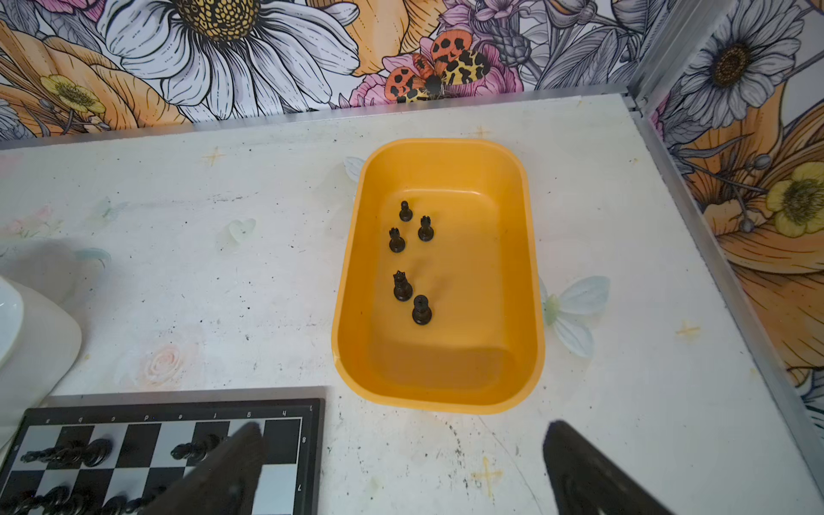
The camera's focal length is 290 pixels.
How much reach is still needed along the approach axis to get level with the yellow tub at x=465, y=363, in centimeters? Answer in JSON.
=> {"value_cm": 14.5}
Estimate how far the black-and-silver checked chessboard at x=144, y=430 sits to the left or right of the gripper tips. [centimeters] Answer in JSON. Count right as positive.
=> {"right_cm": -22.9}
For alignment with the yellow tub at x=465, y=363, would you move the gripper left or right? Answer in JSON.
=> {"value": "right"}
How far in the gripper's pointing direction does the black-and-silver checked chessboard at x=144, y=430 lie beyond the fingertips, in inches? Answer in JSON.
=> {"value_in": 4.3}
